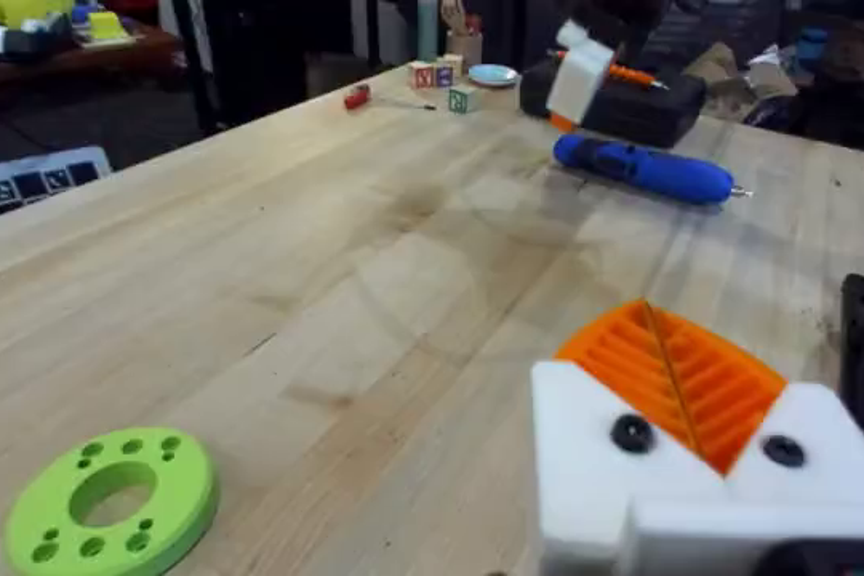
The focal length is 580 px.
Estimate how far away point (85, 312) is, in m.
0.427
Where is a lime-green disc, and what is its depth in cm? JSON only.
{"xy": [152, 458], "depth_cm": 30.9}
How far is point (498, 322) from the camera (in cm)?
45.5
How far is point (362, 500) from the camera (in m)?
0.321
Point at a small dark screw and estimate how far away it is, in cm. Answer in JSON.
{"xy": [629, 432], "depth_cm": 11.2}
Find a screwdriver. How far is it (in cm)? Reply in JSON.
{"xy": [693, 181], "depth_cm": 63.0}
